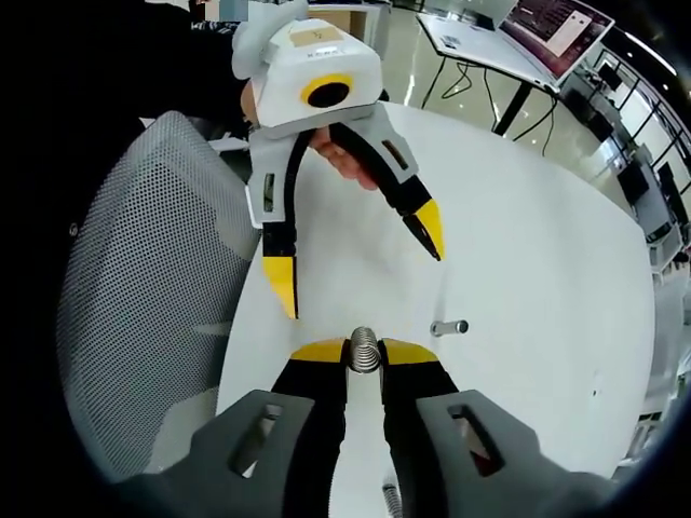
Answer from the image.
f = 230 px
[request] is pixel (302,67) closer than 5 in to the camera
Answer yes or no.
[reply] yes
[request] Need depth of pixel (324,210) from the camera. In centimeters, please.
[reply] 27.7 cm
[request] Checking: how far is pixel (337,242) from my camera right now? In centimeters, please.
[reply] 26.1 cm
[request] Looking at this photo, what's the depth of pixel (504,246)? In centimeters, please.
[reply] 27.3 cm
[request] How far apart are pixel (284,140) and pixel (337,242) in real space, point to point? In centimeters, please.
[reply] 14.6 cm
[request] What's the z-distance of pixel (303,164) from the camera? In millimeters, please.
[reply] 308 mm
